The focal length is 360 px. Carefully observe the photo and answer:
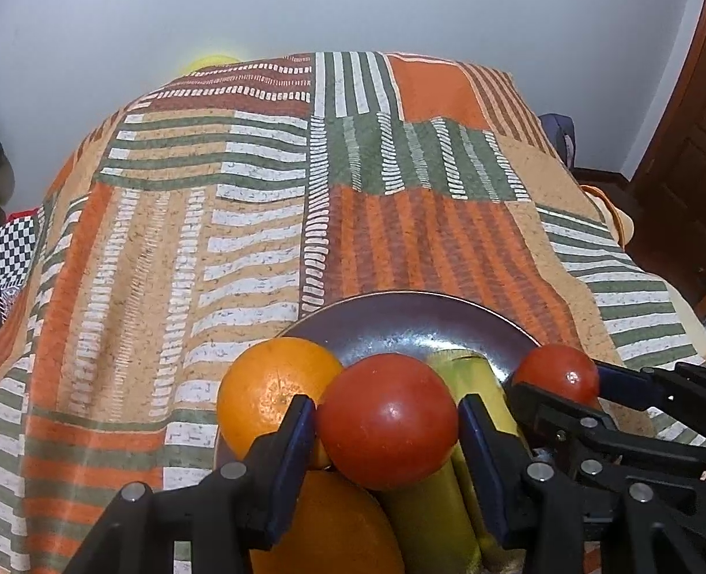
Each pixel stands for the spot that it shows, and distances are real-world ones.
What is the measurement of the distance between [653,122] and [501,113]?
1.809 meters

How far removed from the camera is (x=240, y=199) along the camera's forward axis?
0.907 ft

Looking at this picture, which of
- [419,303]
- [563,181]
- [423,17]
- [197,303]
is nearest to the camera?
[419,303]

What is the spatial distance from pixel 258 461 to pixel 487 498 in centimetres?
5.8

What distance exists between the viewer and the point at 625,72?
108.7 cm

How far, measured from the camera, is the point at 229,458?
148 millimetres

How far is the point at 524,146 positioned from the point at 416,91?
15.1cm

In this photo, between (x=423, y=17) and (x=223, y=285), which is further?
(x=423, y=17)

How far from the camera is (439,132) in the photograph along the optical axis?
343 mm

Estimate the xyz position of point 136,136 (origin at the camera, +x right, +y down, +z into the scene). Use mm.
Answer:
(-212, -148, 274)

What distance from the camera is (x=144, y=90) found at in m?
0.861

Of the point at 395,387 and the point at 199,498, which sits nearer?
the point at 199,498

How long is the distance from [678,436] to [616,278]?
15.2 centimetres

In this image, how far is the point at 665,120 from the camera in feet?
3.872

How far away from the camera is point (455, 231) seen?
0.276 metres

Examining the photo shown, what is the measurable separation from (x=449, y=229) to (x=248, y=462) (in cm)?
24.0

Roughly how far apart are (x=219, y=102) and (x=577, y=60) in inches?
59.90

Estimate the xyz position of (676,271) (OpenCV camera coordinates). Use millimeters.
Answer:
(1658, -122, 1263)

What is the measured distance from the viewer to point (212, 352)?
7.49 inches

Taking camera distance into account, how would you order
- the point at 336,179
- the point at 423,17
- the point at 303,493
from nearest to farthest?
1. the point at 303,493
2. the point at 336,179
3. the point at 423,17

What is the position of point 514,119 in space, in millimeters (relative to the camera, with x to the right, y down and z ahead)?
(215, -236, 411)

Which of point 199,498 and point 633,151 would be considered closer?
point 199,498

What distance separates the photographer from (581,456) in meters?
0.089
